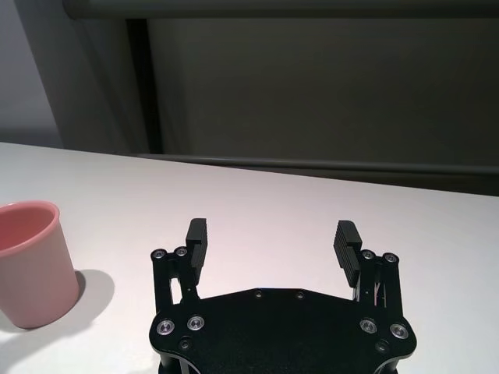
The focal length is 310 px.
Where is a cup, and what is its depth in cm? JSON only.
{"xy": [32, 260], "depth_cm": 21.1}
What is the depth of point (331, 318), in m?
0.107
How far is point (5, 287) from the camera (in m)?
0.210
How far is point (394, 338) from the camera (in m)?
0.101
